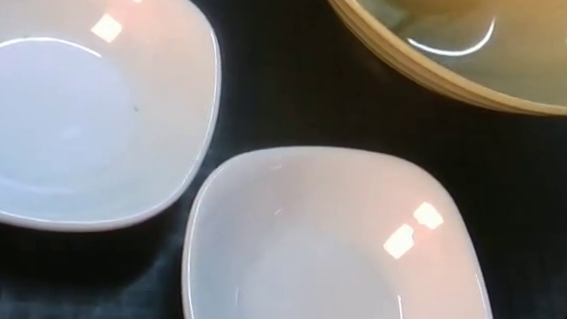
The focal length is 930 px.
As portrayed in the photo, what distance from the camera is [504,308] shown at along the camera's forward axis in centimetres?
42.4

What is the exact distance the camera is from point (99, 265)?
377mm

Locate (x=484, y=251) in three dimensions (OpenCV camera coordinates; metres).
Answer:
(0.095, 0.044, 0.437)

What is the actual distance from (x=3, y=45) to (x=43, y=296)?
0.359 ft

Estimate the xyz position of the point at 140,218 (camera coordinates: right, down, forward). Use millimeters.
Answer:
(-53, 22, 363)

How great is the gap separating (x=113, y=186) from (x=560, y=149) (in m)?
0.236

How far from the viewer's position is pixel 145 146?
0.399 metres

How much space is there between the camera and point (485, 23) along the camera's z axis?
20.14 inches

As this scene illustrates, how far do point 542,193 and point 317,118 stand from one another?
123mm

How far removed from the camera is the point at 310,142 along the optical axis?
0.438 m

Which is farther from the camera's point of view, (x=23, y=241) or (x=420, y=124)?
(x=420, y=124)

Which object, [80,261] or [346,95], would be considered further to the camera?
[346,95]

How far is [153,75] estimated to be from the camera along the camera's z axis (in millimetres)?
416

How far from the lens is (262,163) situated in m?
0.393

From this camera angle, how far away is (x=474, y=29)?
0.507m

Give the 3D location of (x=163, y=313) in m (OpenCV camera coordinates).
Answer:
(-0.046, 0.059, 0.376)

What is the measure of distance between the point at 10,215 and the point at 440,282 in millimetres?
175

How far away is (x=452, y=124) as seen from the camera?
0.470m

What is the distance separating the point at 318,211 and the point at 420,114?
9.1 cm

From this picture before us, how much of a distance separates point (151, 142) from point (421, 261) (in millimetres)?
127
